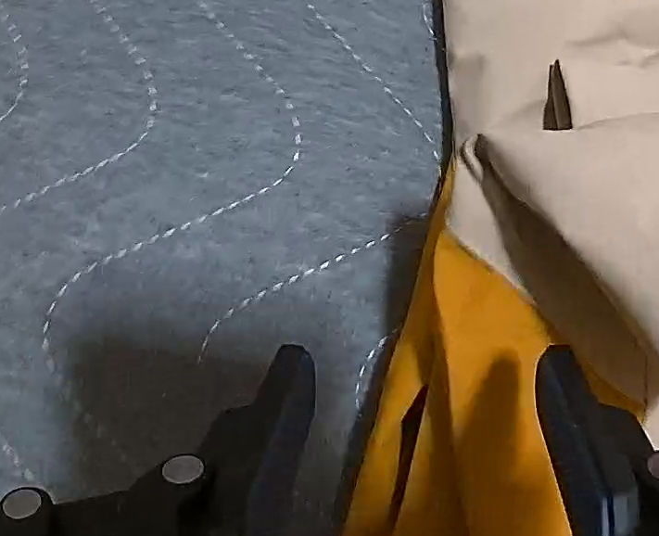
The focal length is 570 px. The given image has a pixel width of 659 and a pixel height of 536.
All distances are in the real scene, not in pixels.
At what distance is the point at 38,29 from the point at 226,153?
0.092m

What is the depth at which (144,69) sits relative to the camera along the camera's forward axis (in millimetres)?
193

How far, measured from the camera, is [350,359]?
0.641 feet

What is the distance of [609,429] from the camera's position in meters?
0.082

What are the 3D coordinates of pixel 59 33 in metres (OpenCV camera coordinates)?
(-0.106, -0.084, 0.188)

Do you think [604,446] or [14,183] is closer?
[604,446]

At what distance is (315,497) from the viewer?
0.186m

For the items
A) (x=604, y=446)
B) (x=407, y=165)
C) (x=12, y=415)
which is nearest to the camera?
(x=604, y=446)

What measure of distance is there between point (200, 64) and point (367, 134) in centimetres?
6.7

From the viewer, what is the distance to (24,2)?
186mm

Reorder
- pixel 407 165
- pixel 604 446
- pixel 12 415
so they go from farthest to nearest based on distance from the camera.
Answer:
1. pixel 407 165
2. pixel 12 415
3. pixel 604 446

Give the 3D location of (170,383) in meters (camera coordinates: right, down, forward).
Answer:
(-0.053, 0.038, 0.183)

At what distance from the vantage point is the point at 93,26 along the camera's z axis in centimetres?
19.0

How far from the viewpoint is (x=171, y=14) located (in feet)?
0.645

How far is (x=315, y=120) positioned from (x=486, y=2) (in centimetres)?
7.6

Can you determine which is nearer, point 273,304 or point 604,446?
point 604,446

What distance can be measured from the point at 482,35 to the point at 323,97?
6.2 cm

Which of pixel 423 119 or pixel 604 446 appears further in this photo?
pixel 423 119

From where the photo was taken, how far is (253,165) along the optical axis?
0.197 m

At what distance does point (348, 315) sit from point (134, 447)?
8.7cm

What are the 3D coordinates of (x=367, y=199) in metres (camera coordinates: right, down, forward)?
(0.013, -0.024, 0.204)

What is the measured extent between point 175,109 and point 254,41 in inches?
1.56

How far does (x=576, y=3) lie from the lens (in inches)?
7.29
